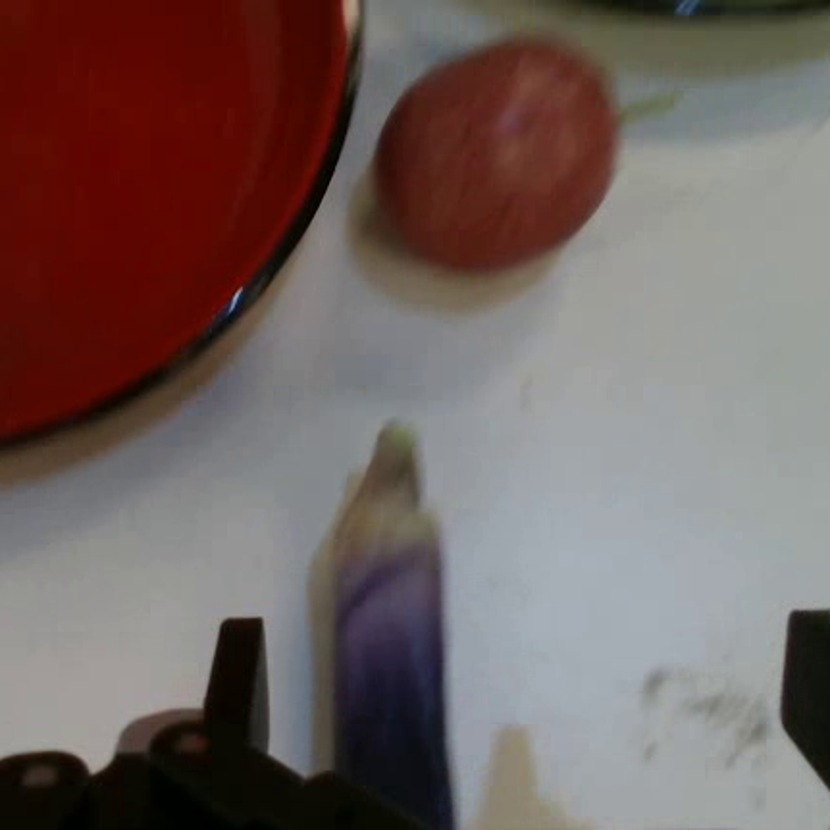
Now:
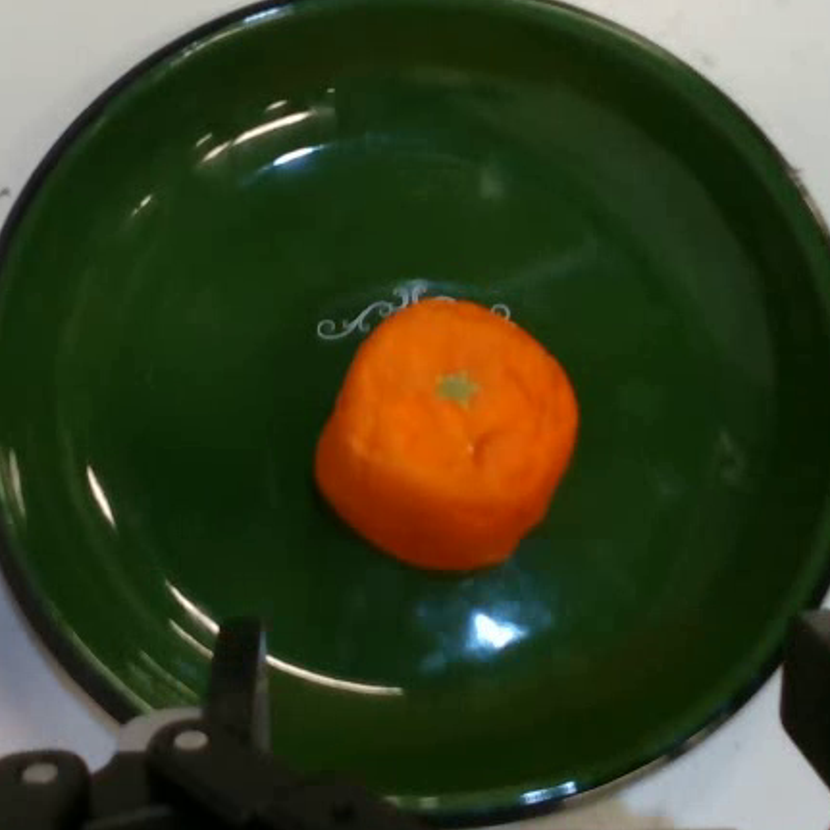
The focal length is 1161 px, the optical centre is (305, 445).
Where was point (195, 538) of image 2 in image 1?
out of view
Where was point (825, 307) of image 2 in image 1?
out of view
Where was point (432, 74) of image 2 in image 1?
out of view
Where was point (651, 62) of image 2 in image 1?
out of view
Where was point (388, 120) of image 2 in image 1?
out of view
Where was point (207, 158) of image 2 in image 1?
out of view
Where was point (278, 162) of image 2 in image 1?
out of view
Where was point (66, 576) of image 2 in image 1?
out of view
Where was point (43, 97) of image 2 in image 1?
out of view
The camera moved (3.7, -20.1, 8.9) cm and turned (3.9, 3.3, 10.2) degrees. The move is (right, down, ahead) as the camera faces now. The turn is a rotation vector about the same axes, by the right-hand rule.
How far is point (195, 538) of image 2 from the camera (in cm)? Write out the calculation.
Same point in image 1: out of view, so can't triangulate
Depth ≈ 31.1 cm
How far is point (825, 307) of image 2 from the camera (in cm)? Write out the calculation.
Same point in image 1: out of view, so can't triangulate
Depth ≈ 30.1 cm
